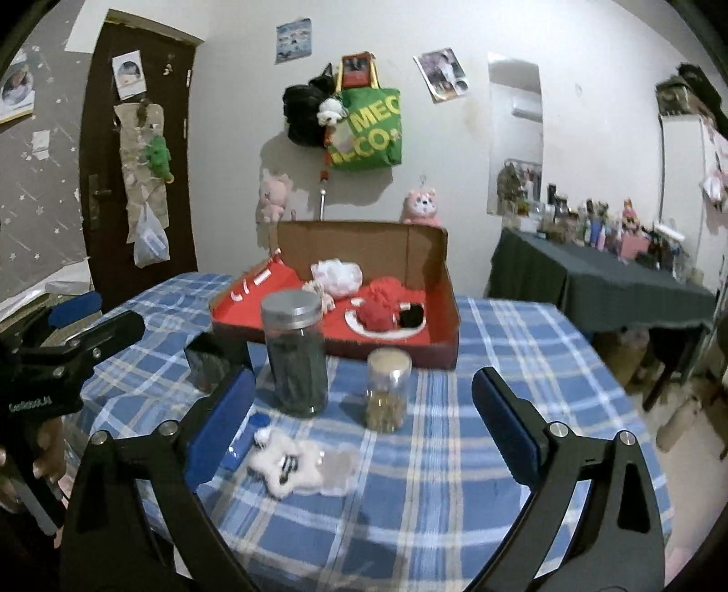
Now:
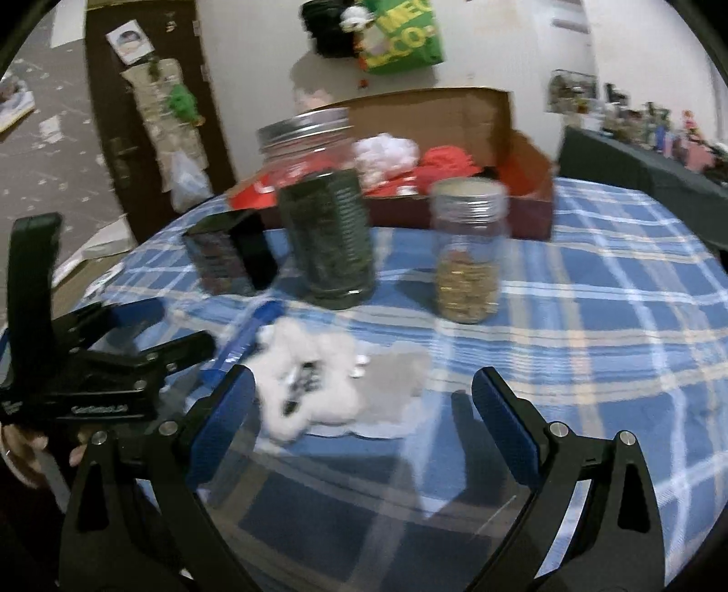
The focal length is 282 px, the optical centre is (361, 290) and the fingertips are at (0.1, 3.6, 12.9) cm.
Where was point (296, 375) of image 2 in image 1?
[284, 462]
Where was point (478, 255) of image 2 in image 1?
[393, 394]
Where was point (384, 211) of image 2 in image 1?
[334, 348]
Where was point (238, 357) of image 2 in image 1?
[240, 447]
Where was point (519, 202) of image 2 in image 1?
[430, 349]
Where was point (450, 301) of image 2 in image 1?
[374, 420]
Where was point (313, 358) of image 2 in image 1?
[294, 454]
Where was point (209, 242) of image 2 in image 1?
[210, 360]
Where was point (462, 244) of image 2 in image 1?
[383, 386]
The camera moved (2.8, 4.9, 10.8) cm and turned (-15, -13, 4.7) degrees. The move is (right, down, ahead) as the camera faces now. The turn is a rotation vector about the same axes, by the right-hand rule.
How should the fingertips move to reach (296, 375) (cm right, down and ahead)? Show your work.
In image 1: (284, 462)
Lens distortion: too large to triangulate
Depth ≈ 13.2 cm
Right of the camera ≈ -3.2 cm
Down from the camera ≈ 4.2 cm
From the fingertips = (right, down, depth) - fingertips = (-3.2, 4.2, 13.2) - (0.1, 3.6, 12.9) = (-3.3, 0.6, 0.3) cm
Between the fingers? maybe
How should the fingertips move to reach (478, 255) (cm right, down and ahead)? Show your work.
In image 1: (393, 394)
Lens distortion: too large to triangulate
Depth ≈ 13.7 cm
Right of the camera ≈ 6.1 cm
Down from the camera ≈ -1.8 cm
From the fingertips = (right, down, depth) - fingertips = (6.1, -1.8, 13.7) - (0.1, 3.6, 12.9) = (6.0, -5.4, 0.8) cm
Between the fingers? no
